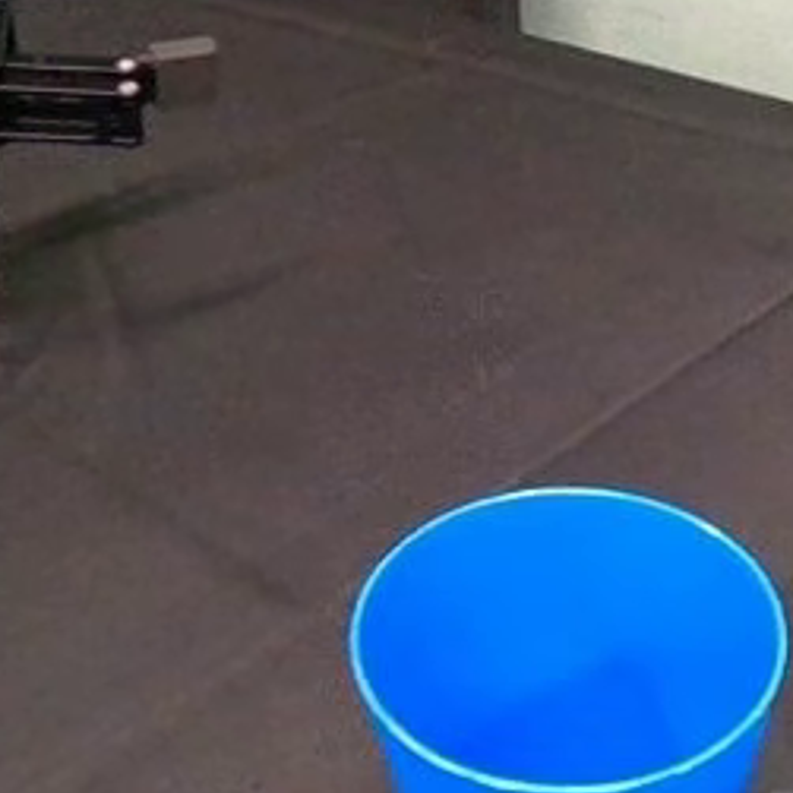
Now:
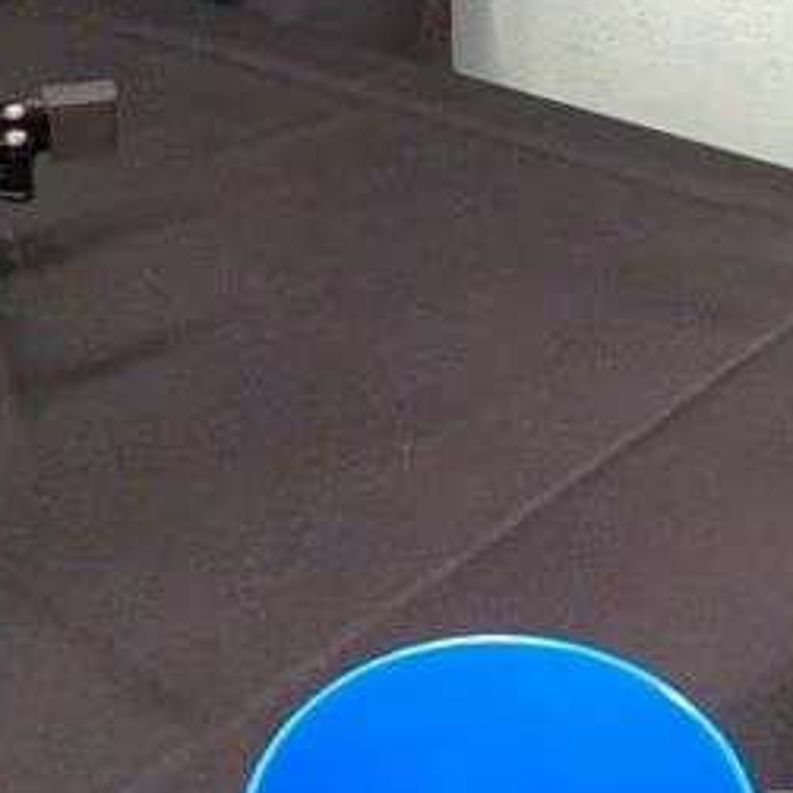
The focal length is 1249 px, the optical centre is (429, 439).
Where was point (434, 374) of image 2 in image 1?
[506, 307]
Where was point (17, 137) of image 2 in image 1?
[130, 88]
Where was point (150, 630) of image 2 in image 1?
[252, 529]
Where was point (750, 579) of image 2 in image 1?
out of view
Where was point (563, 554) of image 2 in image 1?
[626, 462]
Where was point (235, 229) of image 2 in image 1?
[317, 181]
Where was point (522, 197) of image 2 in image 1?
[588, 147]
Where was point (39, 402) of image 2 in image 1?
[144, 337]
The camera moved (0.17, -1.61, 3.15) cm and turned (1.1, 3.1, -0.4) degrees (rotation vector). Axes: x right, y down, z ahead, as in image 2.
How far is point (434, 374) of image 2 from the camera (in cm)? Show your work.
Match in image 1: (506, 307)
Lens distortion: small
Corrected for the turn = (506, 307) rotated by (-1.1, -3.1, 0.4) degrees = (439, 332)
Shift in y = 332 - 374 = -42 px
Pixels from centre = 332 - 439 = -107 px
Depth = (focal length · move down - pixels from centre · move ahead) / shift = (1249 · (-1.61) - (-107) · 3.15) / (-42) = (-2010.89 - (-337.05)) / (-42) = -1673.84 / (-42) = 39.9 cm
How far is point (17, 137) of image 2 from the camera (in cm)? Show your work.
Match in image 1: (130, 88)
Lens distortion: small
Corrected for the turn = (130, 88) rotated by (-1.1, -3.1, 0.4) degrees = (62, 107)
Shift in x = 62 - 17 = 45 px
Pixels from centre = 62 - 429 = -367 px
Depth = (focal length · move right - pixels from centre · move ahead) / shift = (1249 · 0.17 - (-367) · 3.15) / 45 = (212.33 - (-1156.05)) / 45 = 1368.38 / 45 = 30.4 cm
